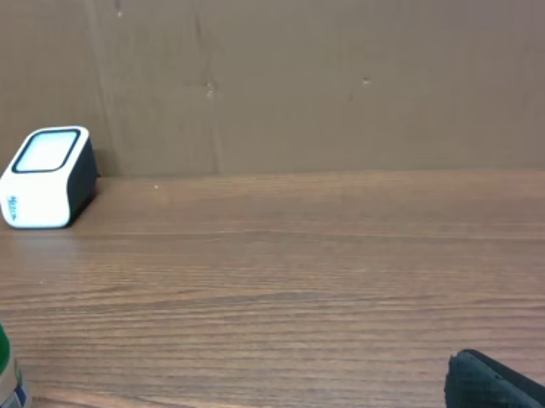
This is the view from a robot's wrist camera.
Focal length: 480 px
**Question:** In terms of depth, which comes first from the camera: point (198, 361) or point (10, 18)? Reply in plain English.
**Answer:** The closer one is point (198, 361).

**Question:** How far into the scene is point (400, 170), counting from the camera? Reply in plain English.
**Answer:** The camera is 62.3 centimeters from point (400, 170).

**Question:** From where this photo was taken, how far away is point (365, 132)? Reply in plain English.
**Answer:** Roughly 60.7 centimeters.

**Question:** At what distance from the camera does point (221, 342) appear? Reply in plain English.
**Answer:** Roughly 35.9 centimeters from the viewpoint.

**Question:** Can you tell how far point (148, 151) is from the camera? Reply in plain English.
**Answer:** The camera is 65.3 centimeters from point (148, 151).

**Question:** Camera distance of point (175, 356)? Reply in plain English.
**Answer:** Approximately 34.9 centimeters.

